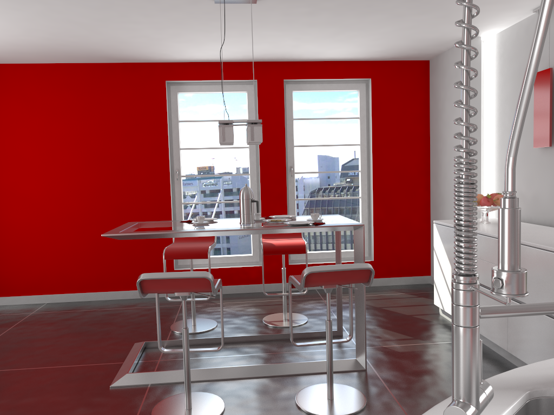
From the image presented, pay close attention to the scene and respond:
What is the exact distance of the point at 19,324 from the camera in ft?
14.9

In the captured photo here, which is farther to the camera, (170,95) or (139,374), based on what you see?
(170,95)

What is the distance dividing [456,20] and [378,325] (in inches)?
106

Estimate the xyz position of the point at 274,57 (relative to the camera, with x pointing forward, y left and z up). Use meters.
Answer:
(5.14, 0.03, 1.62)

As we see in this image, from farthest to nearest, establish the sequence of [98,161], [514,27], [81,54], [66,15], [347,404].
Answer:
[98,161], [81,54], [514,27], [66,15], [347,404]

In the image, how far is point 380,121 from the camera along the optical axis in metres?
5.51

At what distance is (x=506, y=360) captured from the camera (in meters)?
3.36

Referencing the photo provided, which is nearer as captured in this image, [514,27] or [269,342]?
[269,342]

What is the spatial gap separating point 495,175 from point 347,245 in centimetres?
183

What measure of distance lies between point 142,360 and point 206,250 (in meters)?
1.02

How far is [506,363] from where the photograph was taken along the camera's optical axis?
3.30m

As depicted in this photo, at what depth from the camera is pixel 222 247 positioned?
556cm

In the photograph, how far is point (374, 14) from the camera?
3.85 m

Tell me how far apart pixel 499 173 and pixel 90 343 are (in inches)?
156

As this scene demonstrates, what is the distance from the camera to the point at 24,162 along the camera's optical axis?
5178 millimetres

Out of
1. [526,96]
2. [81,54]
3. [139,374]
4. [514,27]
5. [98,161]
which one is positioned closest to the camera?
[526,96]

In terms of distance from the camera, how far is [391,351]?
3.59m

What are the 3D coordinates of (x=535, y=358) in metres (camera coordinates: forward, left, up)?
(2.96, -1.60, -0.93)

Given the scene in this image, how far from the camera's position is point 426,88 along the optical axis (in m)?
5.53

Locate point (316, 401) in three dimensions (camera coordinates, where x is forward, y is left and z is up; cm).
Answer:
(281, -23, -114)

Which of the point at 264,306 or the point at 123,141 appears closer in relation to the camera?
the point at 264,306

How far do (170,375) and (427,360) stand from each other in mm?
1789

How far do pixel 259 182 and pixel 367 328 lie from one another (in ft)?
7.16
